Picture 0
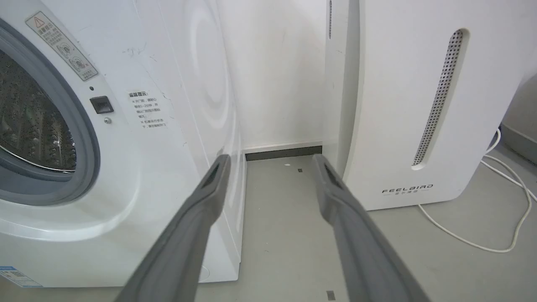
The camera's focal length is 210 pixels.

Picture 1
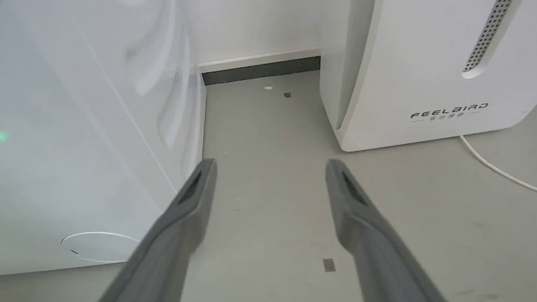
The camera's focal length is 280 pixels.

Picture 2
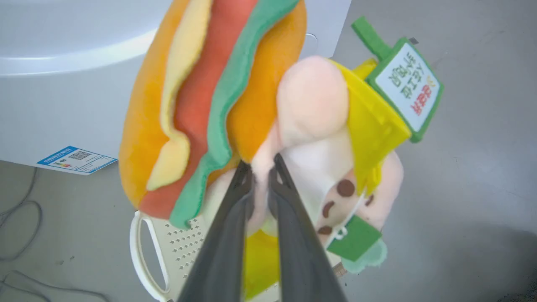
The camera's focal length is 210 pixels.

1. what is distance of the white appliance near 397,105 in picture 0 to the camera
42.3 centimetres.
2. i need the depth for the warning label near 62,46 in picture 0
22.7 centimetres.
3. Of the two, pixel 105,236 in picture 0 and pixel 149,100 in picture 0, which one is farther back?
Pixel 105,236 in picture 0.
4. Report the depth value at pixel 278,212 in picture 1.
51.7 centimetres.
